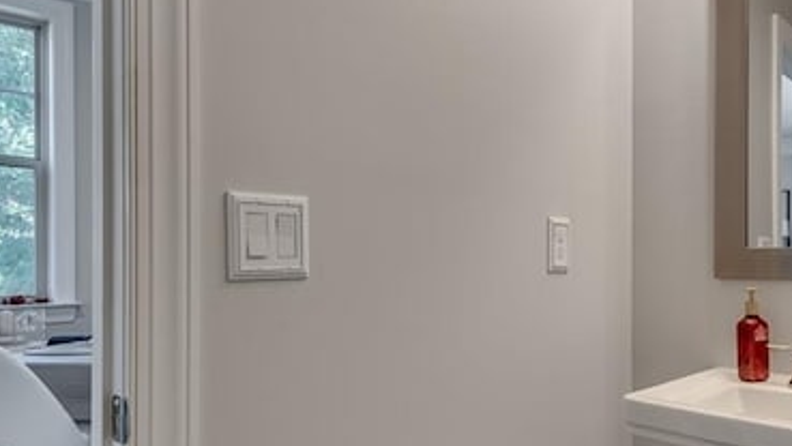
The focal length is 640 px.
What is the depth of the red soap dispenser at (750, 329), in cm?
141.3
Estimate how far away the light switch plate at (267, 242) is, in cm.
92.0
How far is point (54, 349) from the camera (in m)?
2.40
